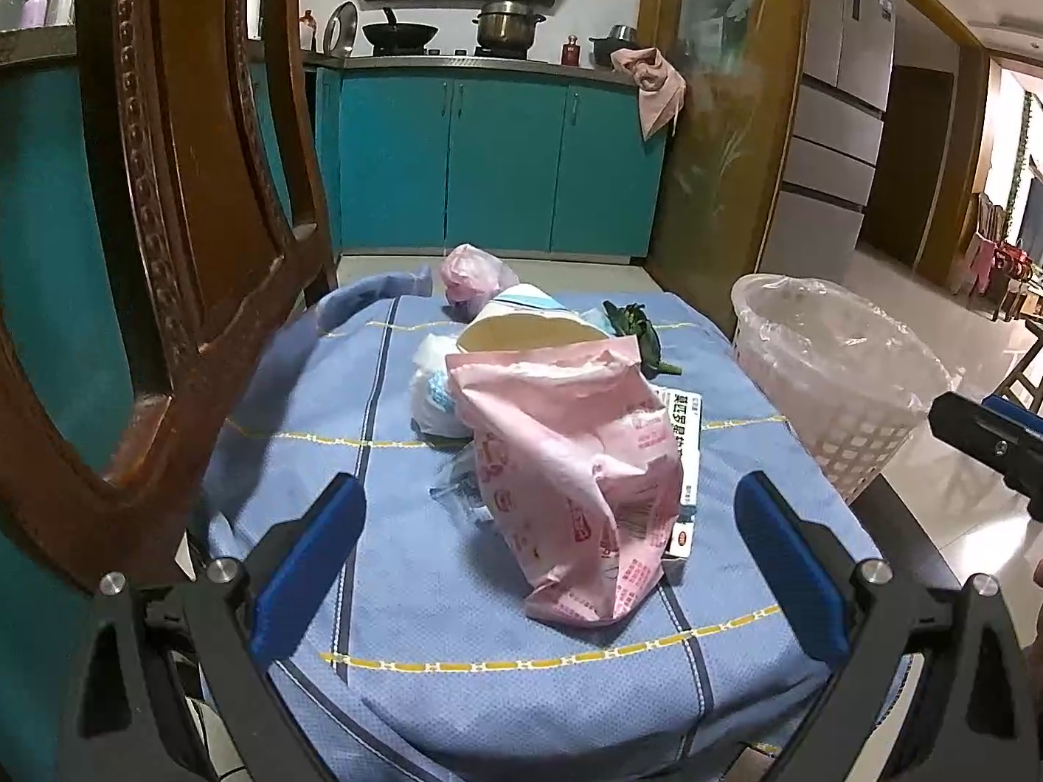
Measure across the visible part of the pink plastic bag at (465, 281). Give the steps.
Physical size: about 6.3 cm
Opposite edges: (446, 296), (497, 257)
Apparent size = sqrt((497 - 446)^2 + (296 - 257)^2) = 64 px
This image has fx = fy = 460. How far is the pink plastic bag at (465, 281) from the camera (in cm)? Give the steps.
Distance from the camera = focal length * physical size / apparent size = 460 * 6.3 / 64 = 45.3 cm
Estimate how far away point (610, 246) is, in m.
1.86
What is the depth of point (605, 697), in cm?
15.9
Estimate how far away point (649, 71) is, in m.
1.45
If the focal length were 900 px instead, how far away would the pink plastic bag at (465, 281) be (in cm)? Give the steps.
Distance from the camera = focal length * physical size / apparent size = 900 * 6.3 / 64 = 88.6 cm
